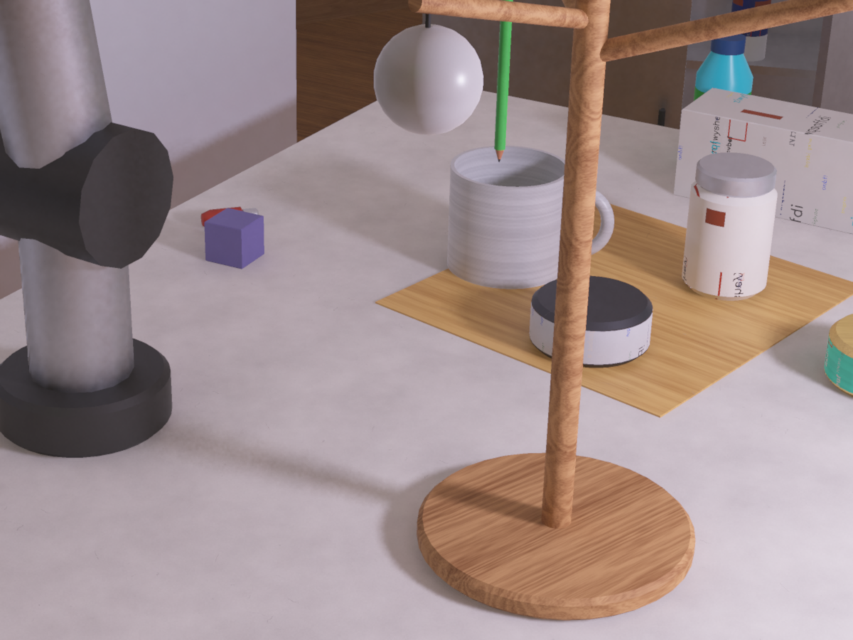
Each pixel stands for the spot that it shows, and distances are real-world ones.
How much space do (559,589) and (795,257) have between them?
1.752 feet

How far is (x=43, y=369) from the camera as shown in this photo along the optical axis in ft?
3.44

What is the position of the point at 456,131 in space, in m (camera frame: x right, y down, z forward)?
(0.028, -0.178, 1.604)

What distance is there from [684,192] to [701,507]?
0.50 m

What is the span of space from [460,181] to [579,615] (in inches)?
17.75

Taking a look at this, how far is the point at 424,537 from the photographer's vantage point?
955mm

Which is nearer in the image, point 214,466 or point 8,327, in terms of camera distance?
point 214,466

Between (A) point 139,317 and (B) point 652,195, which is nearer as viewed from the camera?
(A) point 139,317

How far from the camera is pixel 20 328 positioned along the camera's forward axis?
1.21 metres

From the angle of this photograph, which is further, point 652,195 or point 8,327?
point 652,195

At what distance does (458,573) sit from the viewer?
92.4 centimetres

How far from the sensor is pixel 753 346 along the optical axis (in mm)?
1208

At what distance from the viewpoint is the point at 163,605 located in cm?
91.2

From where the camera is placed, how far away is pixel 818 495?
40.61 inches

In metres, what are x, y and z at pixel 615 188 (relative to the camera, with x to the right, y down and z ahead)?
(0.165, -0.115, 1.483)

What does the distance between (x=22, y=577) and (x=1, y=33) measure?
299mm

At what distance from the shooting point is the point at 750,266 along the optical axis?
1260mm
